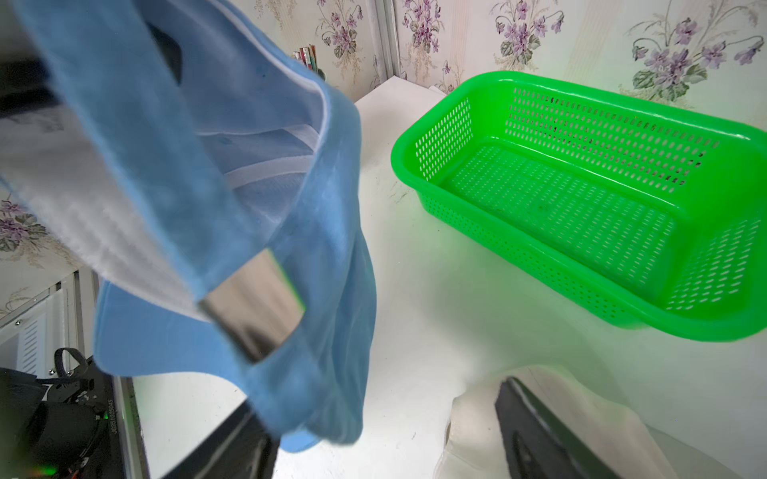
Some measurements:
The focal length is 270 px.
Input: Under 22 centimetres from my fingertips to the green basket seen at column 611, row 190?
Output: no
